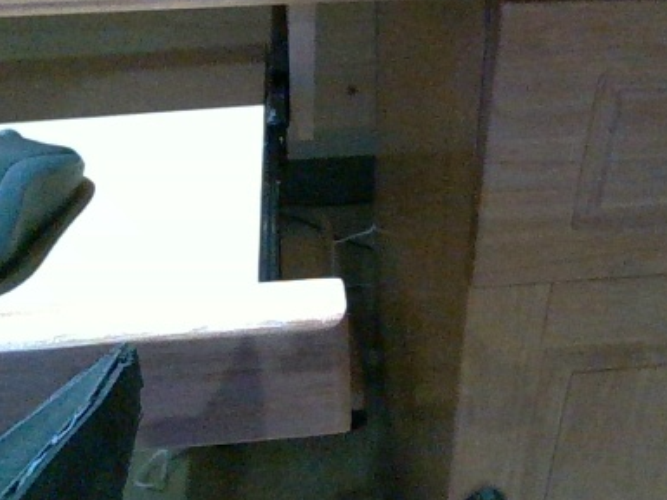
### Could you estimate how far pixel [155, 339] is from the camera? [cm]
18.7 centimetres

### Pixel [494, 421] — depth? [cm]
55.2 centimetres

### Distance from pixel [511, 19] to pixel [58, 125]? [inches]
9.5 inches

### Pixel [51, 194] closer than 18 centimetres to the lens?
no

